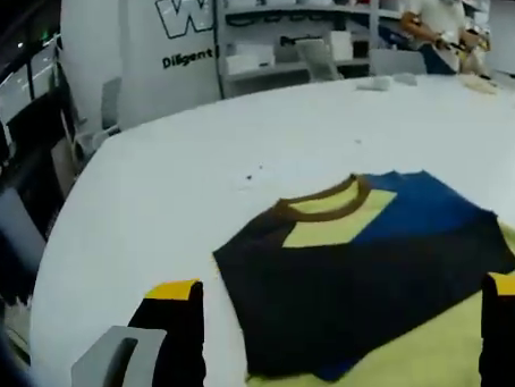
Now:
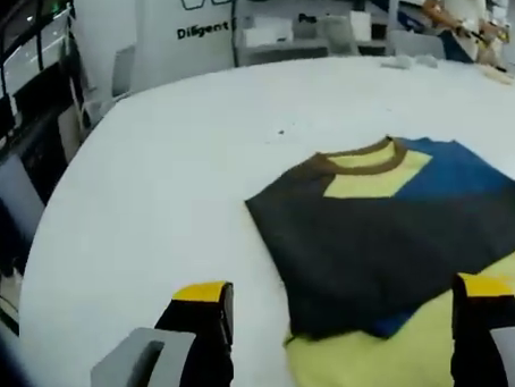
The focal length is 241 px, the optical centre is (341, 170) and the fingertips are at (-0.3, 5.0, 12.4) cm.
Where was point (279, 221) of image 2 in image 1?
[241, 274]
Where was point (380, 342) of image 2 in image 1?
[328, 384]
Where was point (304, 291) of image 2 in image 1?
[260, 337]
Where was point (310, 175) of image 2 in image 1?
[271, 224]
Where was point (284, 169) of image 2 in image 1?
[250, 218]
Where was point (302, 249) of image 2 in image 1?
[260, 300]
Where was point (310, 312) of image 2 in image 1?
[264, 356]
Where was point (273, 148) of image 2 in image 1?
[241, 194]
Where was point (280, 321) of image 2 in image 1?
[239, 364]
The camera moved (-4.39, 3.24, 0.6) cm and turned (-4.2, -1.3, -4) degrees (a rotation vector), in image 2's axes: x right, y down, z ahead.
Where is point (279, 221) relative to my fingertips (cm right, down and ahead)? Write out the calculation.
In image 1: (241, 274)
Lens distortion: too large to triangulate
Depth by eye ≈ 21.7 cm
Right of the camera ≈ -5.7 cm
Down from the camera ≈ 4.8 cm
From the fingertips = (right, down, depth) − fingertips = (-5.7, 4.8, 21.7) − (-0.3, 5.0, 12.4) = (-5.4, -0.2, 9.3) cm
Between the fingers? no
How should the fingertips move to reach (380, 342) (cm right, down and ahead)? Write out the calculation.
In image 1: (328, 384)
Lens distortion: too large to triangulate
Depth by eye ≈ 13.4 cm
Right of the camera ≈ 2.7 cm
Down from the camera ≈ 11.8 cm
From the fingertips = (right, down, depth) − fingertips = (2.7, 11.8, 13.4) − (-0.3, 5.0, 12.4) = (3.0, 6.8, 1.0) cm
Between the fingers? no
